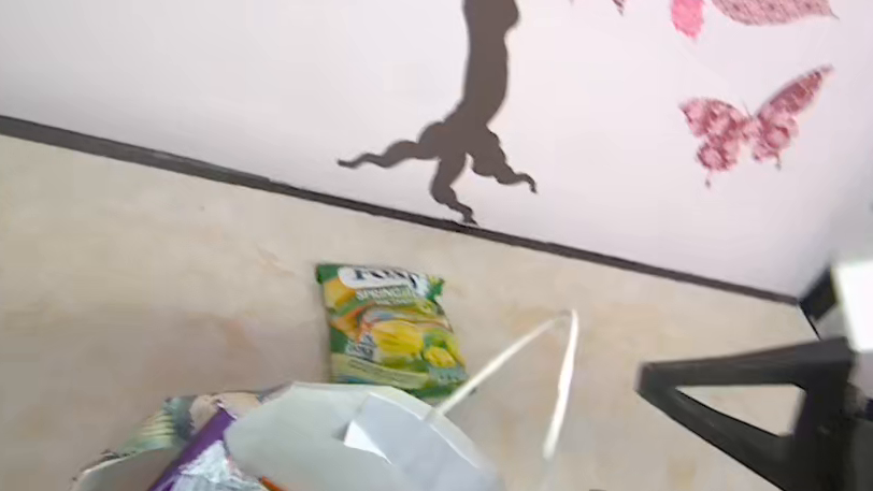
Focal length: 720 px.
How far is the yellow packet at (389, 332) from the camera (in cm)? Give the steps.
Physical size ≈ 12.2 cm
Endpoints: (329, 328), (454, 337)
Size in pixels = √((454 - 329)² + (337 - 328)²) = 125 px
Distance = focal length · physical size / size in pixels = 720 · 12.2 / 125 = 70.3 cm
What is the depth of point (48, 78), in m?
0.733
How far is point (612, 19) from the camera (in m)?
0.768
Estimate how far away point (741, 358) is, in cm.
28.2
